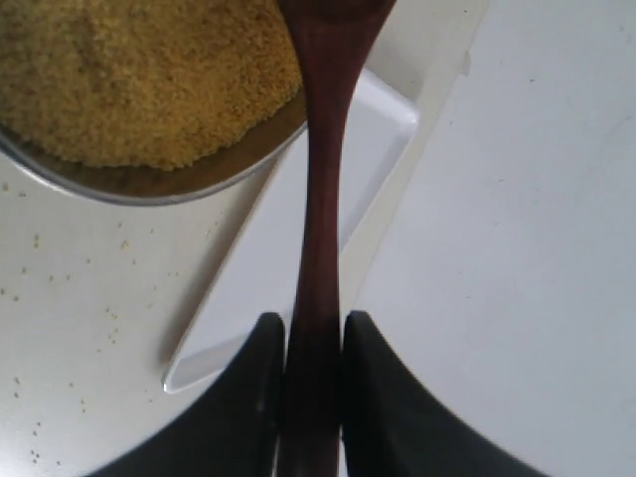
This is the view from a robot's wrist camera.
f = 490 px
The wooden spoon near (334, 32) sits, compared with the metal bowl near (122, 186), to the right in the photo.
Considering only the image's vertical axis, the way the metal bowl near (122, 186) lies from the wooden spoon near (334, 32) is down.
